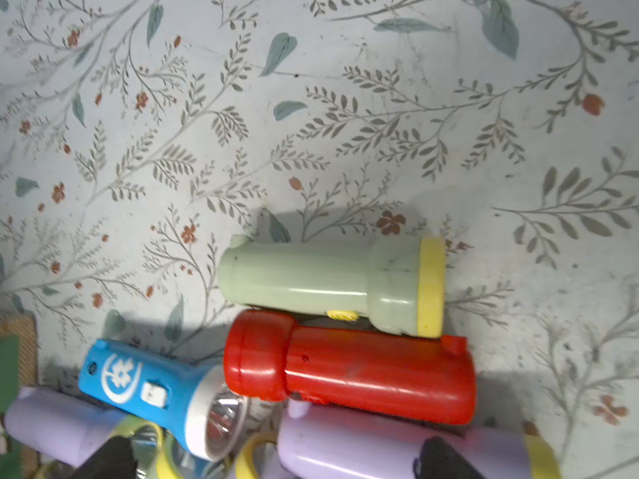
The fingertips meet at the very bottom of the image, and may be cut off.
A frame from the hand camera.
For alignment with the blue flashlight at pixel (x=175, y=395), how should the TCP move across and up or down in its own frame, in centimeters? left: 5.9 and down: 6.3
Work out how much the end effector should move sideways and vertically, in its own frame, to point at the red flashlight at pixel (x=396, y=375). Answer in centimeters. right: 5.4 and down: 3.0
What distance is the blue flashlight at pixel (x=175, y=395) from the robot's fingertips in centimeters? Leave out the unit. 11.7
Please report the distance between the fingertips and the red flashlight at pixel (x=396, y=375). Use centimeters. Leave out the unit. 8.6
